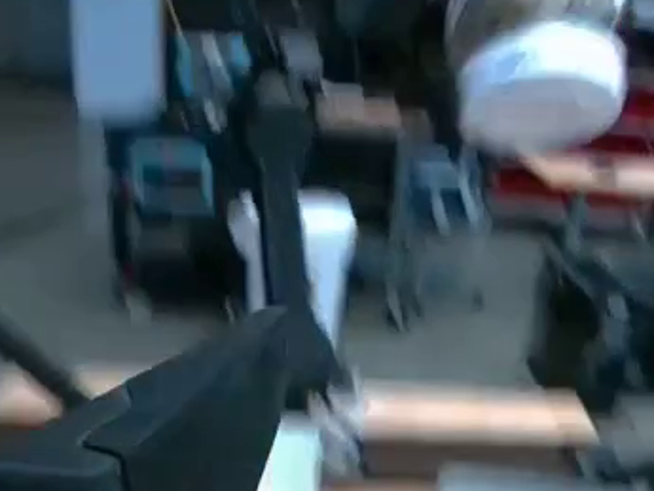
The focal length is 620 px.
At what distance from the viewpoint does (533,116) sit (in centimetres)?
16.0

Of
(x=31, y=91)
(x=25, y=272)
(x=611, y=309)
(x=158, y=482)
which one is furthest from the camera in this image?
(x=31, y=91)

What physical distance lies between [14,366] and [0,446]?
0.368ft

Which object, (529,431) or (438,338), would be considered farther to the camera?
(438,338)

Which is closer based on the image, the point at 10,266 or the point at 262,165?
the point at 262,165

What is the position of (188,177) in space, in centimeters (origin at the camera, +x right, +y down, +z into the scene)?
(-57.7, -29.4, 274.3)

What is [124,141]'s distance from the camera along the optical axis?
2753 millimetres

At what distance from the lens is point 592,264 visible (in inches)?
95.24

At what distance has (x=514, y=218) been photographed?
4238 mm

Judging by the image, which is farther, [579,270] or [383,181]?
[383,181]

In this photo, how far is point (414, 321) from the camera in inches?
116.53

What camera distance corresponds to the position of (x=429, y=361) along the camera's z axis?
2608 mm

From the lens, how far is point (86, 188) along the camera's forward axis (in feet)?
15.310

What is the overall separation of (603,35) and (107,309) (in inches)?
117.61

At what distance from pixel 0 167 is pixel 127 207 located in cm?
257.0

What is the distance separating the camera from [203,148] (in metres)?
2.708

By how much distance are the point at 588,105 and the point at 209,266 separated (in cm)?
294.4

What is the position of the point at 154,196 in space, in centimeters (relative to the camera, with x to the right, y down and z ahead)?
(-72.5, -21.4, 277.9)

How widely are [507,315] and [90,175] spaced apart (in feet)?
11.174

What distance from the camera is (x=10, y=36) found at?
5040 millimetres

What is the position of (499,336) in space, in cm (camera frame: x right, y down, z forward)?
(82.3, 43.4, 283.3)

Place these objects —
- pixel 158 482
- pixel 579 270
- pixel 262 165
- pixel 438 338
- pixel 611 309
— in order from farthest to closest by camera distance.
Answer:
1. pixel 438 338
2. pixel 579 270
3. pixel 611 309
4. pixel 262 165
5. pixel 158 482

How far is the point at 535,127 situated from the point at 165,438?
0.133 meters
